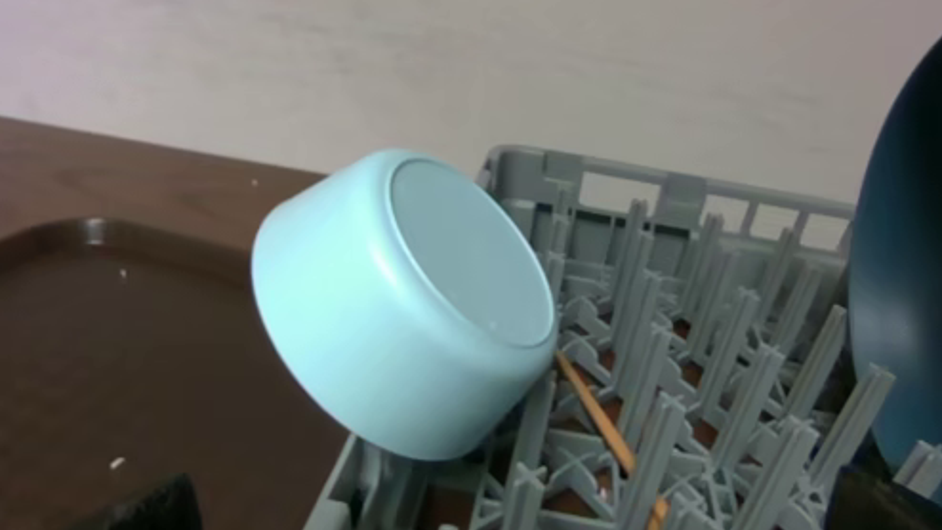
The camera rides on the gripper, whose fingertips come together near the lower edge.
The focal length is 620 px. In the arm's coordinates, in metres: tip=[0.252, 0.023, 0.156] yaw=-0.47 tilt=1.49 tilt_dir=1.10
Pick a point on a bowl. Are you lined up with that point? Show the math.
Bowl: pixel (416, 307)
Spot straight below the gripper: below the picture
Offset right in the picture ≈ -0.027 m
Offset up in the picture ≈ 0.091 m
Picture right, in the arm's axes = (cos(yaw), sin(yaw)) = (cos(-0.47), sin(-0.47)) = (0.892, -0.453)
Picture up, in the arm's axes = (-sin(yaw), cos(yaw)) = (0.453, 0.892)
Move = offset right * picture right + offset up * picture up = -0.027 * (0.892, -0.453) + 0.091 * (0.453, 0.892) = (0.017, 0.093) m
Goal = tip + move = (0.252, 0.023) + (0.017, 0.093) = (0.269, 0.116) m
Length of the move = sqrt(0.017^2 + 0.093^2) = 0.095 m
Lined up (within 0.02 m)? 0.095 >= 0.02, so no
